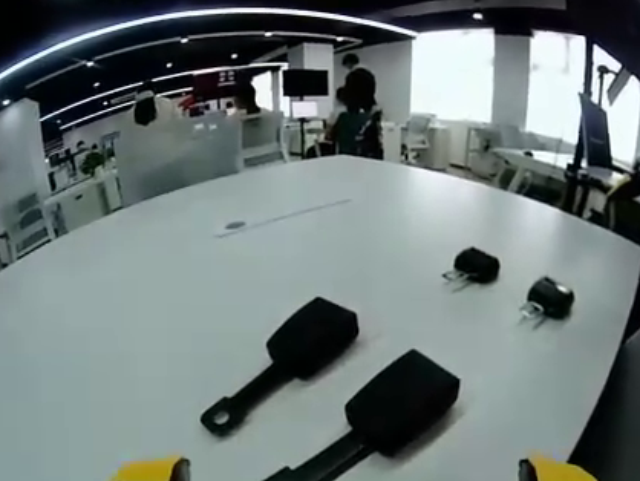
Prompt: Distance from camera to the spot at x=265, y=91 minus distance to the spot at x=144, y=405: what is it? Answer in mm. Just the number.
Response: 4945

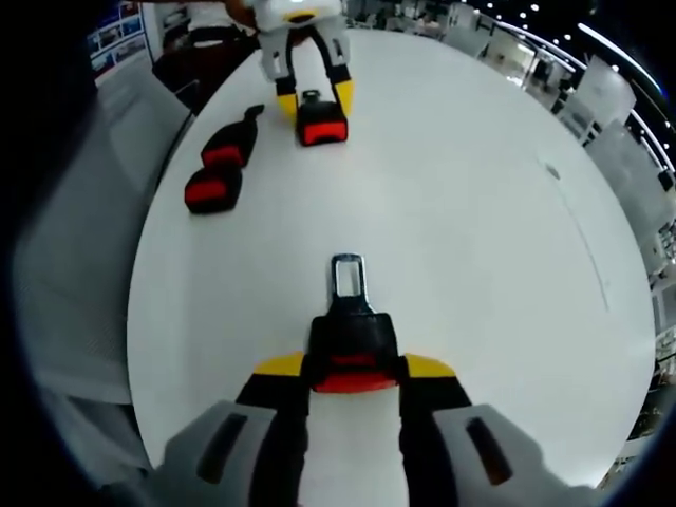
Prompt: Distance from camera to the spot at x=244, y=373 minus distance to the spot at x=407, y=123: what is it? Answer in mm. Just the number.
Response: -124

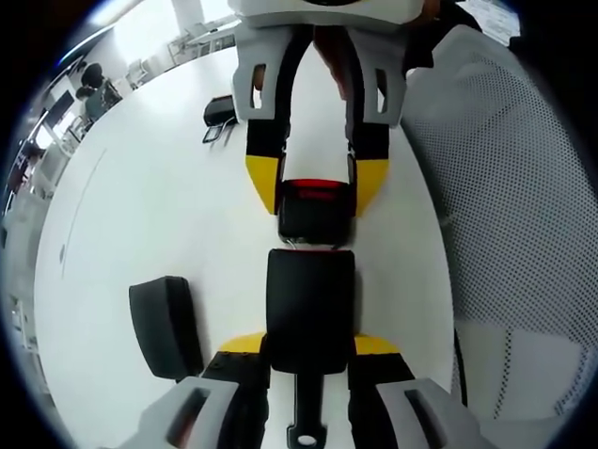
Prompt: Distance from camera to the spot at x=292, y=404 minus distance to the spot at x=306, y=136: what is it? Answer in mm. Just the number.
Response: -94

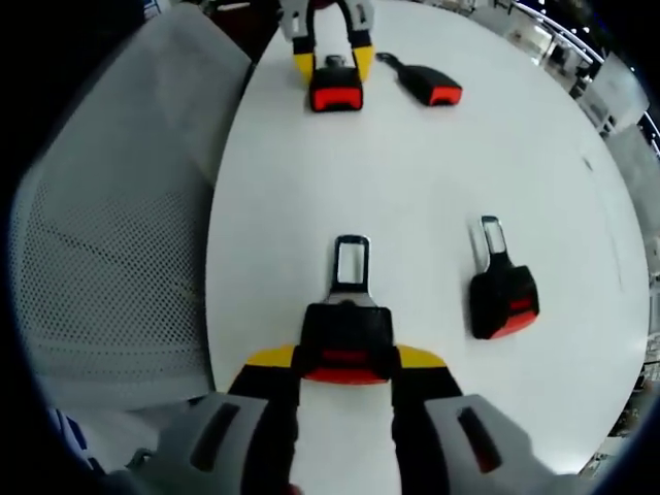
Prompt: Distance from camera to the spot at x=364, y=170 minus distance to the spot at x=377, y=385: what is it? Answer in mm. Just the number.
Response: 42

